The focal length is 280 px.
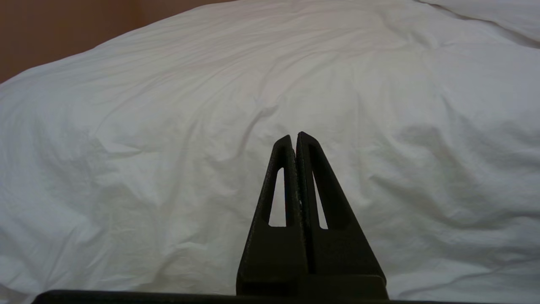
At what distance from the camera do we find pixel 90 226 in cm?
48.7

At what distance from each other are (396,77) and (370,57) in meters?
0.076

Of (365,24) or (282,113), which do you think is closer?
(282,113)

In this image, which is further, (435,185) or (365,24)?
(365,24)

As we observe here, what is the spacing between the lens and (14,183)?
0.484 metres

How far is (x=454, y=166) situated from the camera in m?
0.410

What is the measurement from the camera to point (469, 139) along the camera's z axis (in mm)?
401

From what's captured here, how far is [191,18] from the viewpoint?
1218 mm

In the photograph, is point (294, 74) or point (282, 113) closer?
point (282, 113)

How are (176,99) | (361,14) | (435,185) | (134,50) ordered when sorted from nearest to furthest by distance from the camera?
(435,185) < (176,99) < (134,50) < (361,14)

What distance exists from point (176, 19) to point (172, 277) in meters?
1.138

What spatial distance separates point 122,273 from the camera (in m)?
0.504

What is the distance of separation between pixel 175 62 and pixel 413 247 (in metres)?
0.635

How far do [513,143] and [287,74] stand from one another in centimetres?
36.1

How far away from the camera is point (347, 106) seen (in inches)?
17.35

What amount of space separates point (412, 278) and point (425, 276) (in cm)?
2.3

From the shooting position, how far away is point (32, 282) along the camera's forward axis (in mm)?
495

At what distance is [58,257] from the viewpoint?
487mm

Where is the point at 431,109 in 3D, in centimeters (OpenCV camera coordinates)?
(24.4, -7.1, 41.6)

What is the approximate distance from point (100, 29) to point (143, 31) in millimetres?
1317

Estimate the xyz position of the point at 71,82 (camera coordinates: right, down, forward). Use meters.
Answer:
(-0.426, -0.156, 0.581)

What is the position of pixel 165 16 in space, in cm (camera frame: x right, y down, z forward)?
(-93.4, -123.6, 242.5)

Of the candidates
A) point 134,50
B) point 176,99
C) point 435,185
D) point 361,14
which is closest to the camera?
point 435,185
